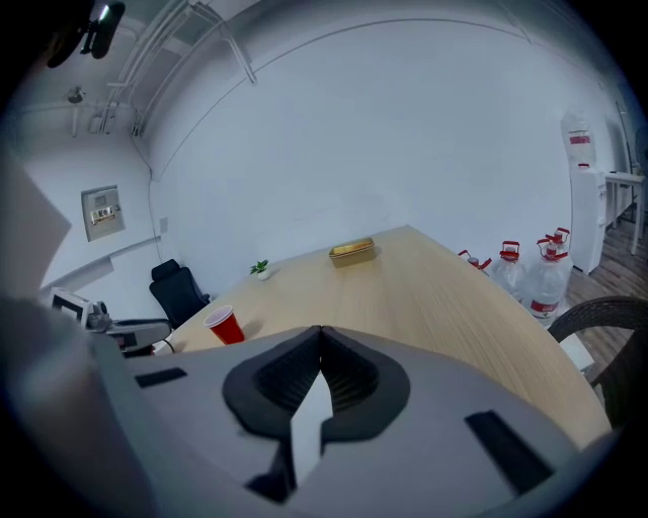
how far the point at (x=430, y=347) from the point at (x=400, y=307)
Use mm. 100 mm.
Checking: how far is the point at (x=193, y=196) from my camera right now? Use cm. 112.7 cm.
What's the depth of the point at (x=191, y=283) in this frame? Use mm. 1486 mm.
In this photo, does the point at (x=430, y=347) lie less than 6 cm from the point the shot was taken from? No.
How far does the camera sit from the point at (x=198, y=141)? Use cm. 92.4 cm.
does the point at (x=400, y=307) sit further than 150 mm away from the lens Yes.
